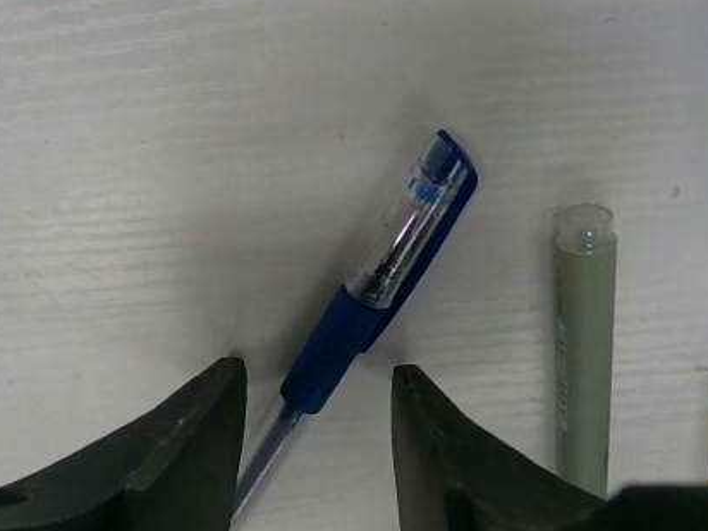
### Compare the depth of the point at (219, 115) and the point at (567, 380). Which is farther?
the point at (567, 380)

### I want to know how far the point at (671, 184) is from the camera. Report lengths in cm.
About 13.3 cm from the camera.

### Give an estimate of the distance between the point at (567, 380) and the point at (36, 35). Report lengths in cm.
About 12.5 cm apart.

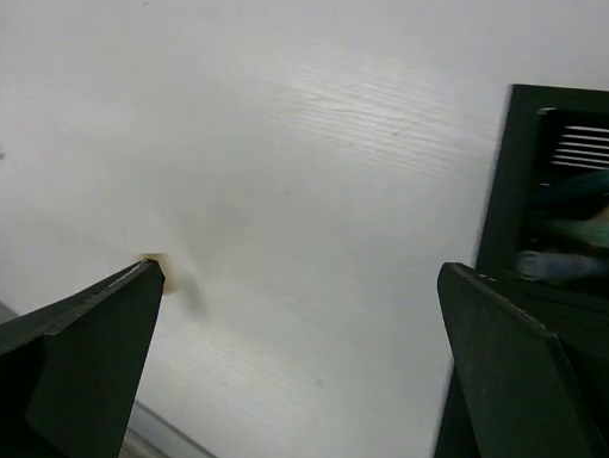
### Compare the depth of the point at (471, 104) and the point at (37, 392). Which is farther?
the point at (471, 104)

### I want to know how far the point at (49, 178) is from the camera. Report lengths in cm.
About 48.4 cm from the camera.

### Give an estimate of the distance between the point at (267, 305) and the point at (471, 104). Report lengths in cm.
About 21.7 cm apart.

